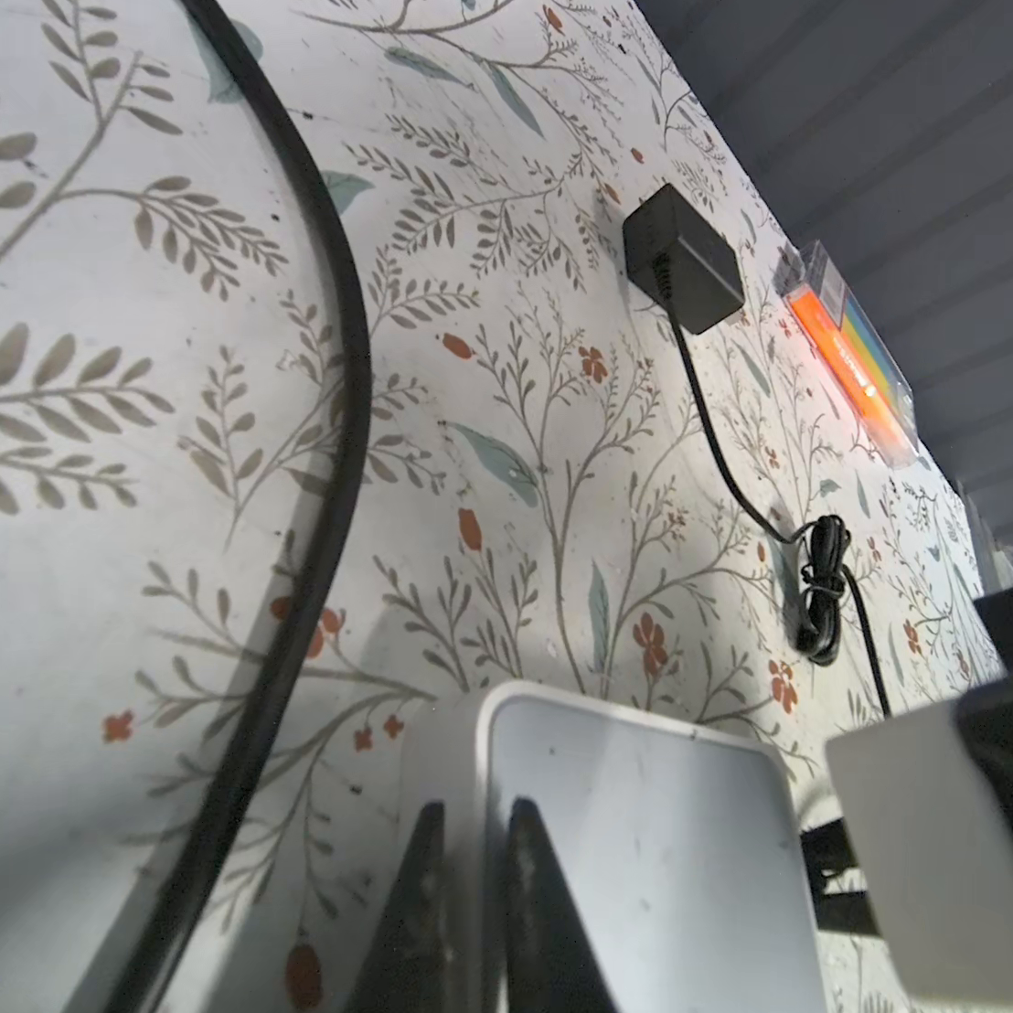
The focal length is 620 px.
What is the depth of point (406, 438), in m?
0.145
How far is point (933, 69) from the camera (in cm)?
41.7
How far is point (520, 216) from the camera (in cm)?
21.8
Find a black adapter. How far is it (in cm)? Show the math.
Position in the image: (681, 261)
Endpoints: (633, 213), (731, 315)
Apparent size = √((731 - 633)² + (315 - 213)²) = 141 px
Physical size ≈ 5.8 cm
Distance from the camera = focal length × physical size / apparent size = 620 × 5.8 / 141 = 25.5 cm
